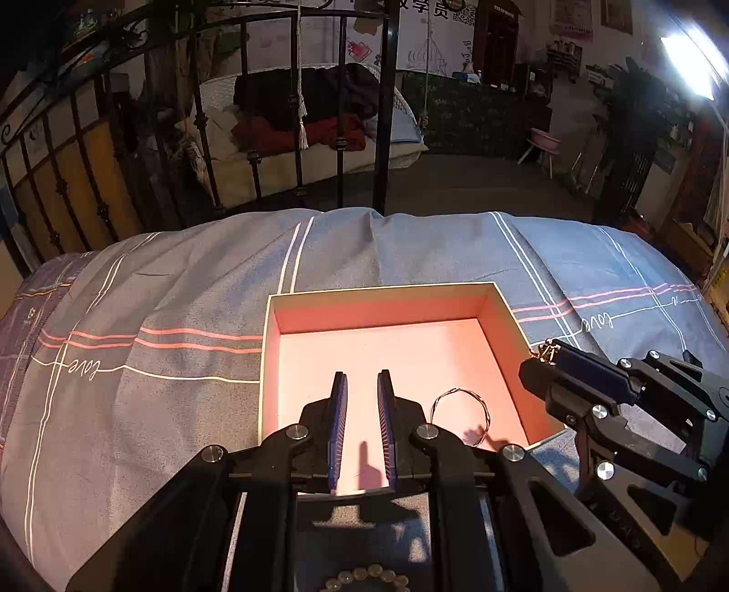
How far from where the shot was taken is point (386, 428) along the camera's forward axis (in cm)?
8.4

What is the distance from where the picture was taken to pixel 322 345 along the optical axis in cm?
24.0

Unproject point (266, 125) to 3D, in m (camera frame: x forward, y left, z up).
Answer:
(0.976, 0.421, 0.791)

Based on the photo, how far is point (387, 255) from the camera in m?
0.32

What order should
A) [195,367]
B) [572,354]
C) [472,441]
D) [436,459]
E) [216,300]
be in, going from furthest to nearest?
[216,300] → [195,367] → [472,441] → [572,354] → [436,459]

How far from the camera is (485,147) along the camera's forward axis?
2114 mm

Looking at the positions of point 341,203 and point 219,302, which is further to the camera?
point 341,203

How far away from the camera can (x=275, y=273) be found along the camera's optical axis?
0.29 m

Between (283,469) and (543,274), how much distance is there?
0.37m

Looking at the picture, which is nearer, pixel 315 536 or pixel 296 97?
pixel 315 536

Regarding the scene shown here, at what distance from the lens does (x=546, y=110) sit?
1.94m

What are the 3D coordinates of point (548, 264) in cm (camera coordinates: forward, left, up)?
(32.6, -25.8, 6.0)

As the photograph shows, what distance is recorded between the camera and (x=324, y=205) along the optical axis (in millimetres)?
1321

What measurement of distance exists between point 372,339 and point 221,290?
0.506 ft

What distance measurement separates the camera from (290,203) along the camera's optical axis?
120.9 centimetres

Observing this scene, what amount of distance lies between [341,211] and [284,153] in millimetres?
867

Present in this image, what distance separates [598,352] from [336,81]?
1.52 m

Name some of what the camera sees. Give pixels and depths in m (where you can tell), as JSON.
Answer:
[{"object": "pearl bracelet", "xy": [364, 576]}, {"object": "grey-blue striped sheet", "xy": [159, 296], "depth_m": 0.253}, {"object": "thin ring bracelet", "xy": [460, 415]}]
